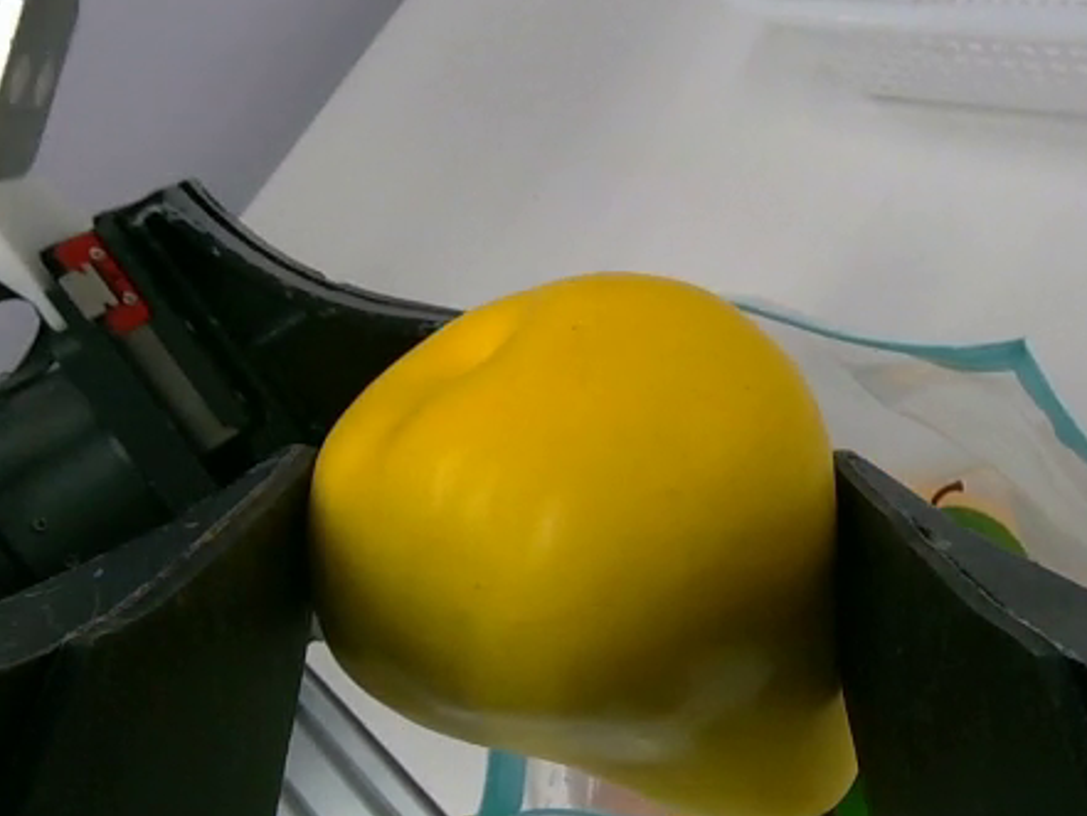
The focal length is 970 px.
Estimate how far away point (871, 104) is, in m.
0.509
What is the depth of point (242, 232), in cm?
22.8
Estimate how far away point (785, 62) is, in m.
0.553
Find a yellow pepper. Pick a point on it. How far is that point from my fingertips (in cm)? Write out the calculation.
Where the fingertips would meet: at (577, 470), depth ≈ 14.9 cm
Yellow pepper: at (582, 531), depth ≈ 10.5 cm
Forward = object depth - fingertip depth = 10.5 - 14.9 = -4.4 cm
Right of the fingertips ≈ 0.2 cm
Down from the fingertips ≈ 0.1 cm
Straight-line distance = sqrt(forward^2 + right^2 + down^2) = sqrt((-4.4)^2 + 0.2^2 + 0.1^2) = 4.4 cm
